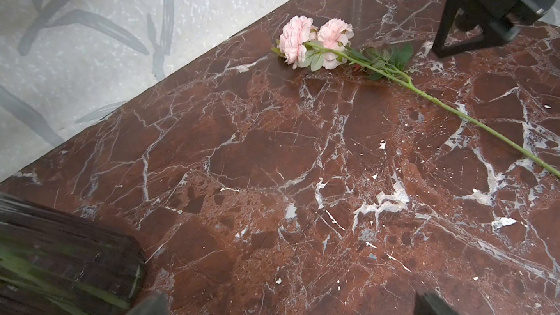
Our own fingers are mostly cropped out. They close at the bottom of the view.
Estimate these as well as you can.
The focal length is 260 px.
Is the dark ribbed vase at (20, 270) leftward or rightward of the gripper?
left

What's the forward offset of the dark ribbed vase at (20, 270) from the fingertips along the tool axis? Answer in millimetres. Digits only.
81

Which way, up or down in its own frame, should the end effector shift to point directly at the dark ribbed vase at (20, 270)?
down

